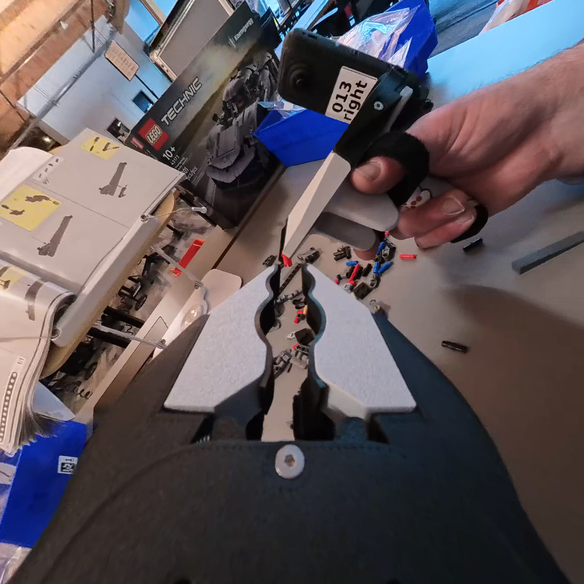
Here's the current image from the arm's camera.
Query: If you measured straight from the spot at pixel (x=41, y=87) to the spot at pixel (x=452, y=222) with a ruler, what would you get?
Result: ~8001mm
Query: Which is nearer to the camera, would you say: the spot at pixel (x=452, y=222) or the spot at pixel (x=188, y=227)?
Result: the spot at pixel (x=452, y=222)
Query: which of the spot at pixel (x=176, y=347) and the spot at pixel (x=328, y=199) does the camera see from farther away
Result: the spot at pixel (x=328, y=199)
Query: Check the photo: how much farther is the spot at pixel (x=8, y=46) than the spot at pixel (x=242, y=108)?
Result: ~3524mm
